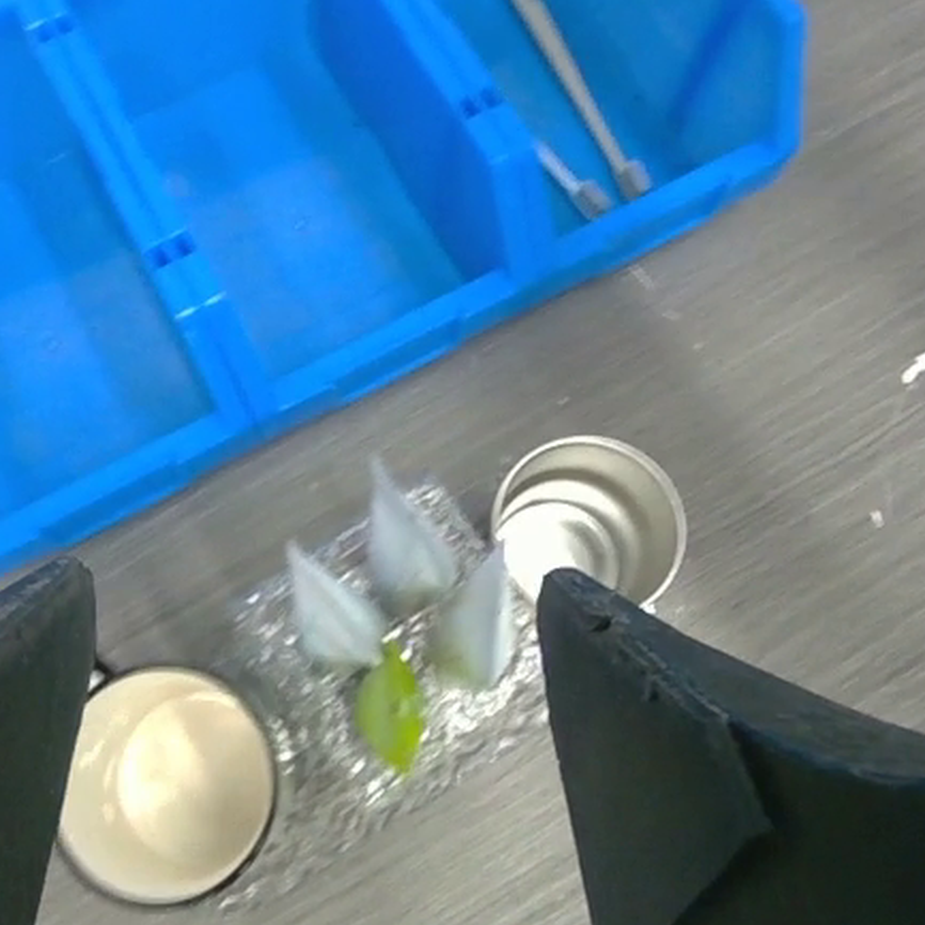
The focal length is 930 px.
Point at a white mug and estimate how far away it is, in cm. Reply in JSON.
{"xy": [174, 774], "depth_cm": 35.3}
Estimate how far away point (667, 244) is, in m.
0.506
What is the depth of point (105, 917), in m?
0.423
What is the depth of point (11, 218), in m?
0.530
